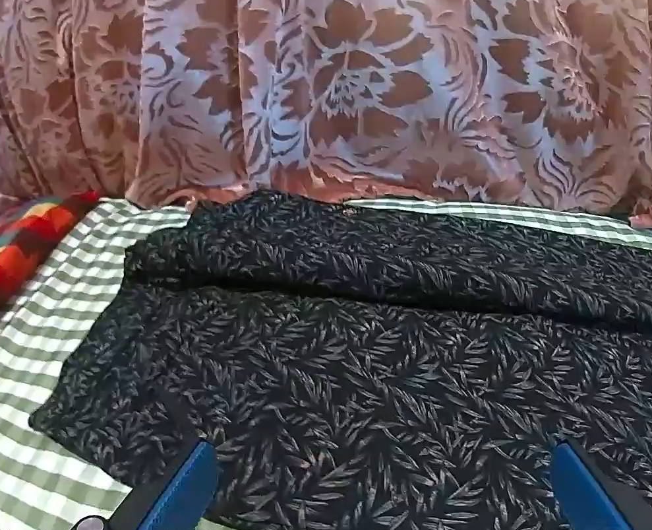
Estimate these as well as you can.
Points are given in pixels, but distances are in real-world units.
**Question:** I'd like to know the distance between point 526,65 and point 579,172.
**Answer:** roughly 15.9 centimetres

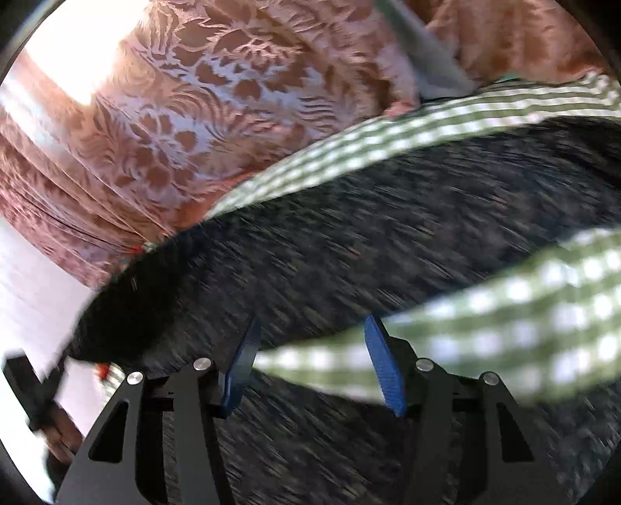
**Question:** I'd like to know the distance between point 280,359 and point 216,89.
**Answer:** roughly 34.6 centimetres

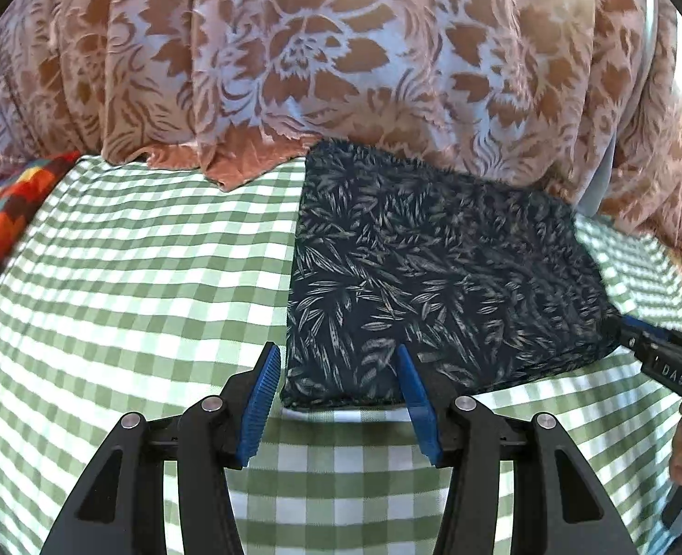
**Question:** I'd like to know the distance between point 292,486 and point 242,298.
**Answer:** roughly 11.9 centimetres

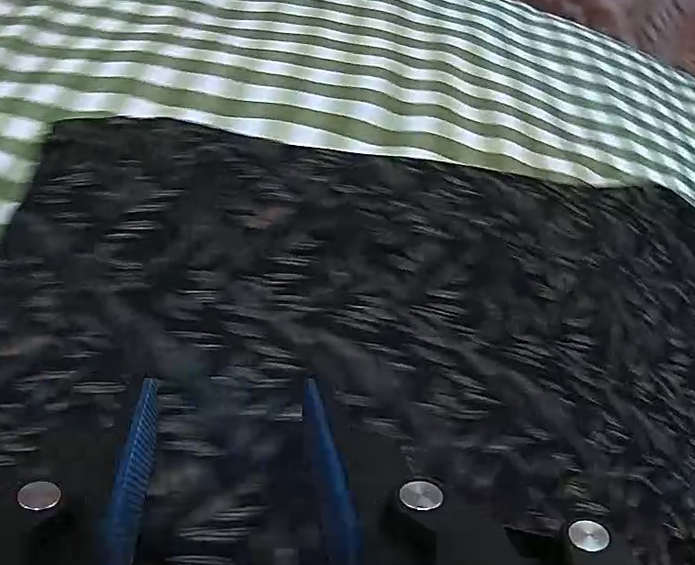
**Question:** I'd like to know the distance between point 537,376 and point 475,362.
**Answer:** roughly 2.4 centimetres

